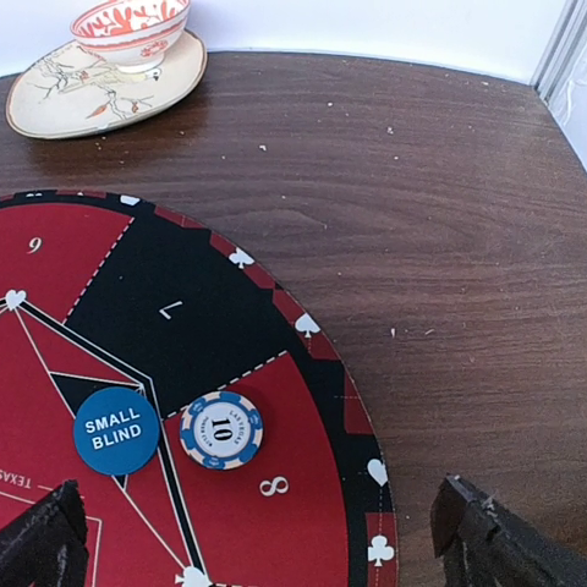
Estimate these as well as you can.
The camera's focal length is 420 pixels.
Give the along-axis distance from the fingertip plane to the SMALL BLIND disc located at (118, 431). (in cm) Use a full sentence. In the pointing direction, the distance still to close between the jaws and the SMALL BLIND disc located at (118, 431) is 9 cm.
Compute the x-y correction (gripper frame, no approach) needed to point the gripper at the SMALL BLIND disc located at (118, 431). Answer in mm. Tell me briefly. Shift 75 mm left and 62 mm down.
